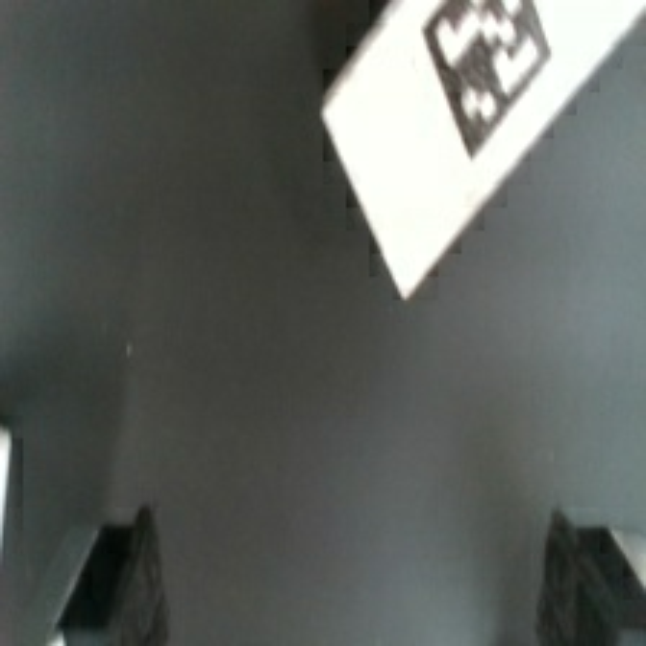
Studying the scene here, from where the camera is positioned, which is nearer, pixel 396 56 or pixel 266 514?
pixel 396 56

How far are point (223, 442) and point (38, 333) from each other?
0.190ft

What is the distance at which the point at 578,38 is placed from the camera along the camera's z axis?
93 millimetres

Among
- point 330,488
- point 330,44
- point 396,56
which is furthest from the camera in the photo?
point 330,488

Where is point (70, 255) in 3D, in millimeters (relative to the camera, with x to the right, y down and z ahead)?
(-75, -10, 133)

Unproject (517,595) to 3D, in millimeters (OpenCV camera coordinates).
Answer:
(63, 52, 151)

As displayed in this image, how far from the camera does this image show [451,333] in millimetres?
136

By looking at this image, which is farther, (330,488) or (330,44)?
(330,488)

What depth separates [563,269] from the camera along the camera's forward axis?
132mm

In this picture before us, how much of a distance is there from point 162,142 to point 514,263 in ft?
0.334

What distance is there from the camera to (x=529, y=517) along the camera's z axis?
0.146 metres

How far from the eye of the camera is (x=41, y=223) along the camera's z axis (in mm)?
132

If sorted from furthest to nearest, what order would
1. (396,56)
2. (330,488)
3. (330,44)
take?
(330,488)
(330,44)
(396,56)

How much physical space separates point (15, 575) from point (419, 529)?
0.442ft

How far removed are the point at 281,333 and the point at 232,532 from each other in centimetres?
4.2

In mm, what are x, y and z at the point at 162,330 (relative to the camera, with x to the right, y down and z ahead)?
(-49, 2, 137)

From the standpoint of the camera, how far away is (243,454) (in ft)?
0.472

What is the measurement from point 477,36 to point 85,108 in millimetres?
103

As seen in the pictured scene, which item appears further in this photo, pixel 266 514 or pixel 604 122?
pixel 266 514

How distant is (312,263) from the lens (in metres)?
0.133

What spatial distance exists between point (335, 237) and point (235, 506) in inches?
2.33

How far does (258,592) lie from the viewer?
153 millimetres

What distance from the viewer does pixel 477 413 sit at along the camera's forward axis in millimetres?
140
